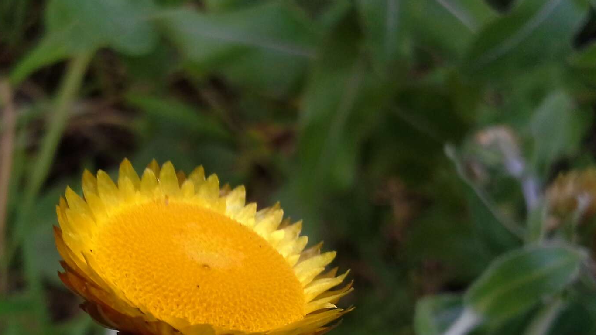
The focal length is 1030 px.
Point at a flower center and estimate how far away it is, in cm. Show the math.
Location: (196, 268)
Edge pixels: (97, 234), (304, 304)
Size in the image = √((304 − 97)² + (304 − 234)²) = 219 px
Actual size ≈ 2.7 cm
Depth = focal length × actual size / size in the image = 1030 × 2.7 / 219 = 12.7 cm
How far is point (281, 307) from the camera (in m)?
0.13
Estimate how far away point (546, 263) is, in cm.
17.5
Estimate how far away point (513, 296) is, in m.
0.18
